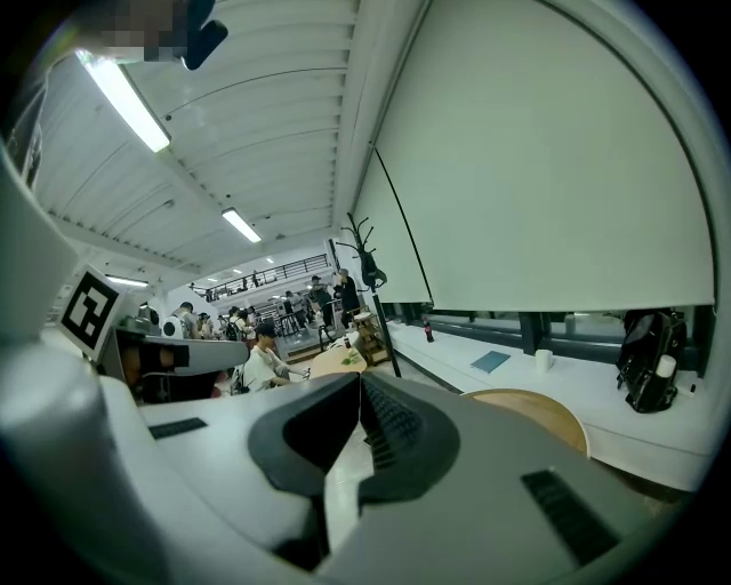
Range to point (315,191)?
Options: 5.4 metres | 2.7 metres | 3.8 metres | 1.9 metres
2.7 metres
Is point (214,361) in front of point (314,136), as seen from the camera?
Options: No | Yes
Yes
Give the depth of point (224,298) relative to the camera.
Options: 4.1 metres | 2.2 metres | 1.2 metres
4.1 metres
